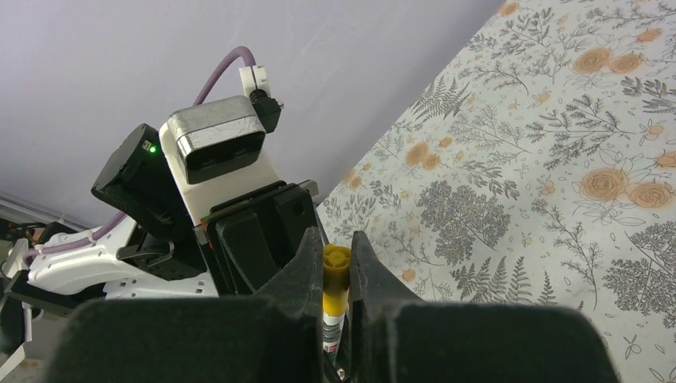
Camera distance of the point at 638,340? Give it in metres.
0.282 metres
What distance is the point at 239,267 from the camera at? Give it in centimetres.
18.5 centimetres
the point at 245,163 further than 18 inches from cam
No
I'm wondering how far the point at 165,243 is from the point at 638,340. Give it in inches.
15.9 inches
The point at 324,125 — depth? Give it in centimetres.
69.5 centimetres
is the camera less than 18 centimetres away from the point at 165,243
No
